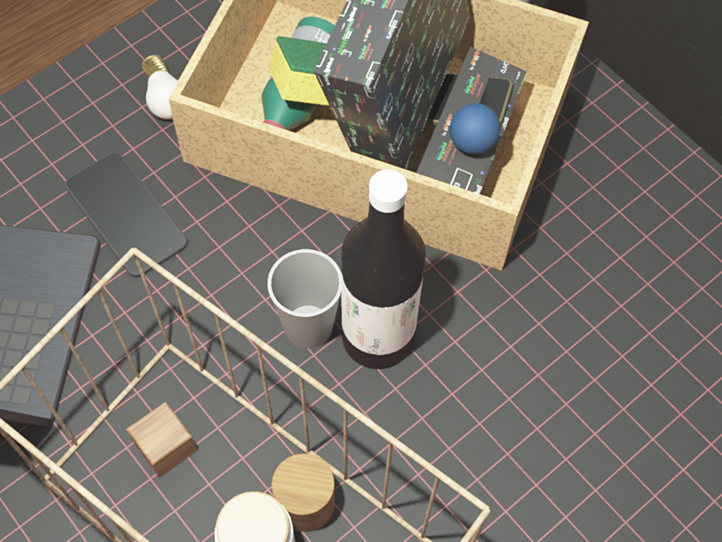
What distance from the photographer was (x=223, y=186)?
4.033 ft

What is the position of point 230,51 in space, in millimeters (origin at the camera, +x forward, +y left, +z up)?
(1246, 148, 250)

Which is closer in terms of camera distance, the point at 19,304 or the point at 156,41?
the point at 19,304

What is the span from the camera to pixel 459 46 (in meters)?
1.292

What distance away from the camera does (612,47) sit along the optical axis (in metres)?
1.734

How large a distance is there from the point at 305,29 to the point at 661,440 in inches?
23.53

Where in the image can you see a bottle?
(381, 278)

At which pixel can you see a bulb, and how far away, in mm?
(158, 86), 1233 mm

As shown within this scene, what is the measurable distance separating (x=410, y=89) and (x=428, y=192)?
0.104 metres

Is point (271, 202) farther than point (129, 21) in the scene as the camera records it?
No

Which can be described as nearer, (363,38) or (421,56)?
(363,38)

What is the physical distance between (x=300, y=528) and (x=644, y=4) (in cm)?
97.7

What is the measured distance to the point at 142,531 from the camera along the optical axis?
1.053 meters

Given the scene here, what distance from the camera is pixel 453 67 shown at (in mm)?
1305

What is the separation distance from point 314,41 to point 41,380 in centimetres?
46.7

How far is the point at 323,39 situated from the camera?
1.249m

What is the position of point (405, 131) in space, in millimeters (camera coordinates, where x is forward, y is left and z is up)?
(1115, -45, 142)

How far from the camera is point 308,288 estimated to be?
3.712ft

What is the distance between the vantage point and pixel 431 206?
3.693ft
